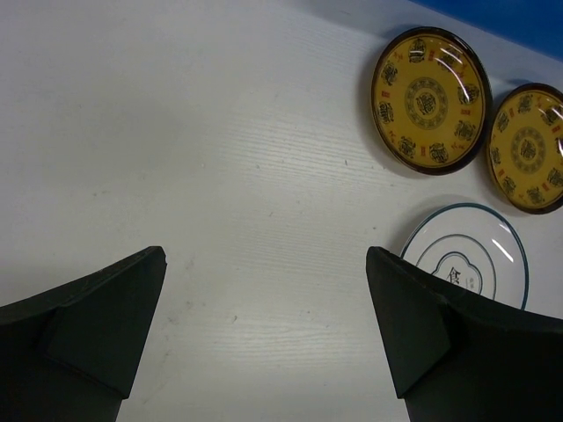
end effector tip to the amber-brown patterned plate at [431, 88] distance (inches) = 12.1
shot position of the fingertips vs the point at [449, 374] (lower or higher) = higher
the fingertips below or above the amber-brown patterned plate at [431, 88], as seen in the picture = below
